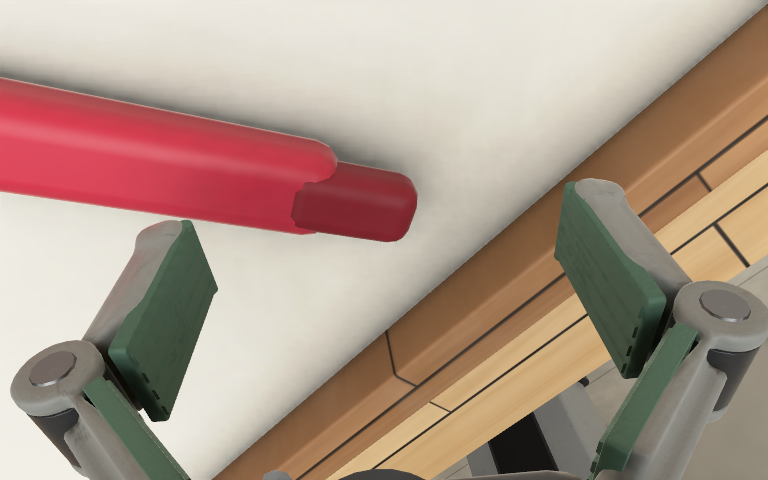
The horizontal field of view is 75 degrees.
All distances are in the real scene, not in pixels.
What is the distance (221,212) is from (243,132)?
0.092 feet

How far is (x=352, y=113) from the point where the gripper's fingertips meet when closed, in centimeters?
6.8

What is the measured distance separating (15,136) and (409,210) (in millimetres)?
124

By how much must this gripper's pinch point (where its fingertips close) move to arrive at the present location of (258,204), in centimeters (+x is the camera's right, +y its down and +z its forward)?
(-4.2, -1.1, 3.5)

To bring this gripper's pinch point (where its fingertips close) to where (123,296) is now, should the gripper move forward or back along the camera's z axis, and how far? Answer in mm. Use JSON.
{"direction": "back", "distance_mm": 30}

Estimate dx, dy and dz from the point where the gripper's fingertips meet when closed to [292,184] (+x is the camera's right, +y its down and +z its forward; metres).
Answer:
(-0.030, -0.018, 0.032)

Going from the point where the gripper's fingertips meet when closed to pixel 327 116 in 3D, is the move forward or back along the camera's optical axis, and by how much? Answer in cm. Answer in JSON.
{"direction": "forward", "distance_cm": 4.8}

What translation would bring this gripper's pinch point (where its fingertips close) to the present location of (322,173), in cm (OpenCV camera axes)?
(-2.0, -2.2, 3.4)

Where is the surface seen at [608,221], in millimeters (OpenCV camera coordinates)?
(50, -4, 112)

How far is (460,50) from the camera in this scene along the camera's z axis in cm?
17.7

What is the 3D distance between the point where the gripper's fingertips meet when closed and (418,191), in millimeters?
77

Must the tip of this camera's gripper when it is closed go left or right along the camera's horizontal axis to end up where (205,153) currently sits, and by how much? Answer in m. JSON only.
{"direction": "left", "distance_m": 0.056}

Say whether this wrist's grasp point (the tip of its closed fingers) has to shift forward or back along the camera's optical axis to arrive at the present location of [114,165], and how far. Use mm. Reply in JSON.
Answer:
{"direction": "forward", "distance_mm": 19}

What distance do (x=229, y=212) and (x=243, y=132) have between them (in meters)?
0.027

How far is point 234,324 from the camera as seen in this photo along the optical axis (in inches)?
9.39

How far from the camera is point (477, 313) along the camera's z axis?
0.703 ft

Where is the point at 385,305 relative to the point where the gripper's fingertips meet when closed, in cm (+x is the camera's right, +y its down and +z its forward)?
(0.2, 3.3, 10.9)

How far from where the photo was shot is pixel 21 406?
8.7cm

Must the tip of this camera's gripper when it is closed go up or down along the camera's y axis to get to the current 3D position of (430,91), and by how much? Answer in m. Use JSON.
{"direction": "up", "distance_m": 0.054}

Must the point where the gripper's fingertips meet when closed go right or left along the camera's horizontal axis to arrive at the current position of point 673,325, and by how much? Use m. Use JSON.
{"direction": "right", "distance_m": 0.055}
